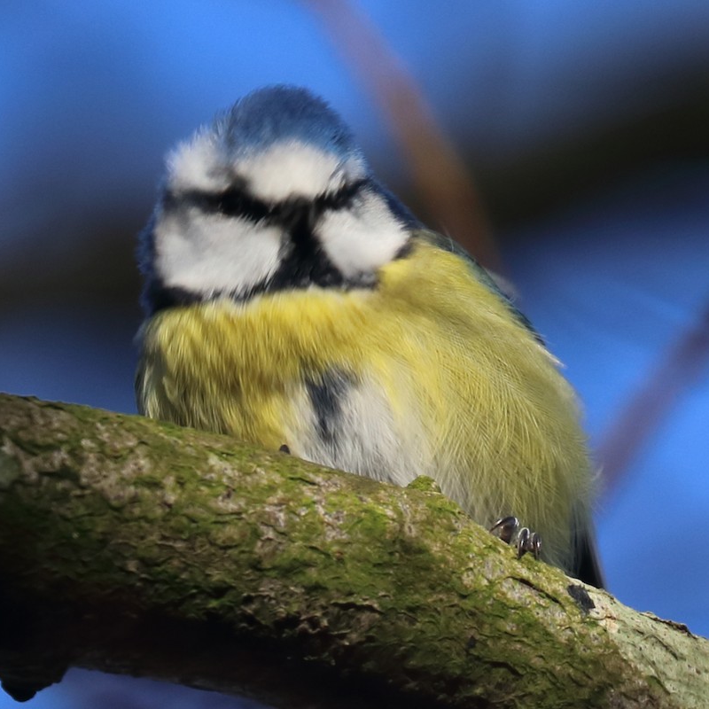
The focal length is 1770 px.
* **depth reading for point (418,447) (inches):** 8.2
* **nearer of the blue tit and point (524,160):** blue tit
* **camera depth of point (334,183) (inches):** 8.9
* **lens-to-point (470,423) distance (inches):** 8.3
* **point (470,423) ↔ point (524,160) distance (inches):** 2.6
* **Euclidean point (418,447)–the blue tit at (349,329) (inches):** 0.6
